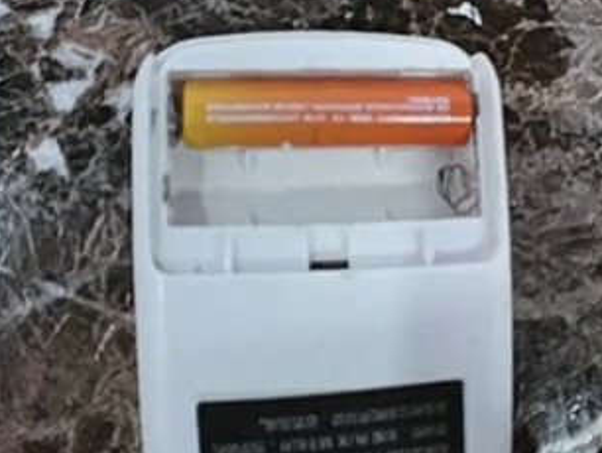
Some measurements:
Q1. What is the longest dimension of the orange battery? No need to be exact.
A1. 41 mm or so.

